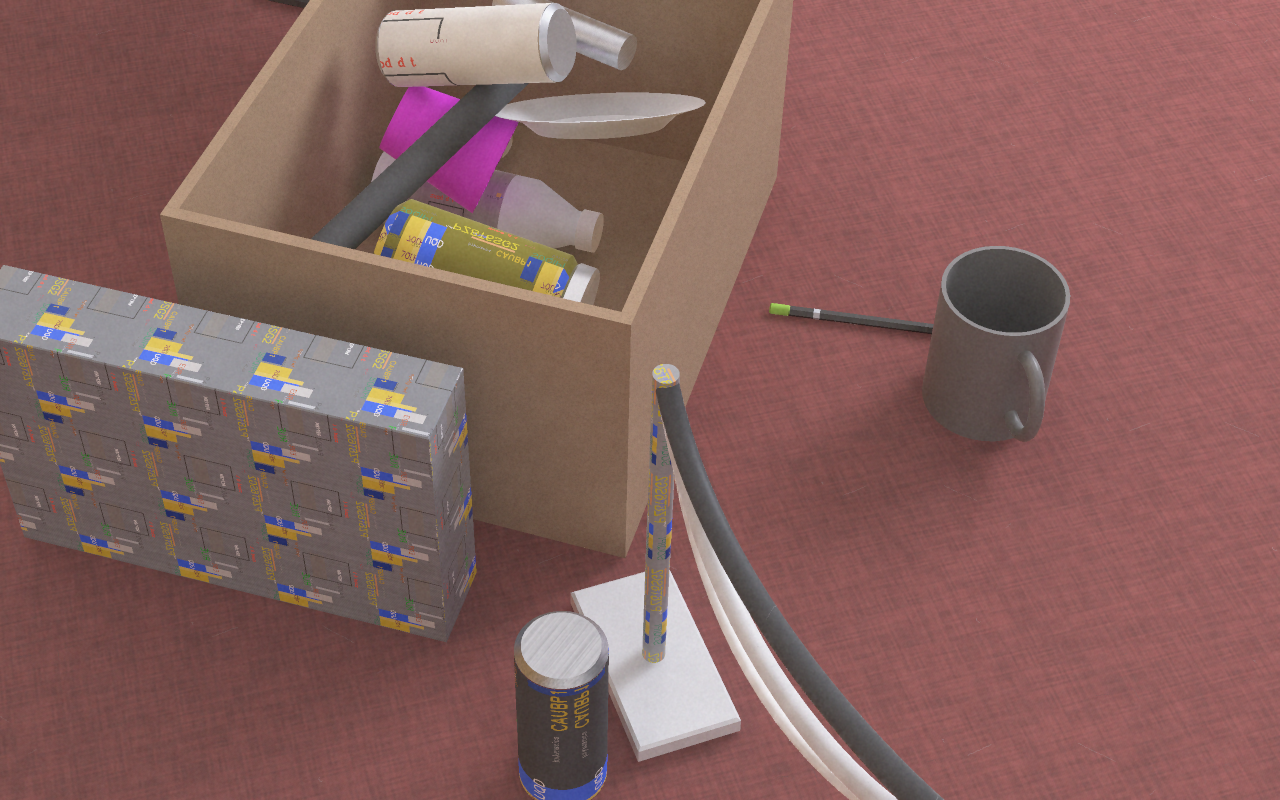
Find the distance between the cup at (467,162) and the camera. Use centimeters. Answer: 141 cm
Distance of the box at (236,452) from camera < 160 cm? Return a boolean. Answer: true
What's the range from the camera to the plate at (599,111) in centimeters? Answer: 148 cm
what depth is the can at (476,45) at
Use centimeters. Answer: 136 cm
I'd like the distance from the camera to the point at (630,621). Use centimeters. Answer: 127 cm
Which of the two, the point at (548,34) or the point at (1099,162), is further from the camera? Answer: the point at (1099,162)
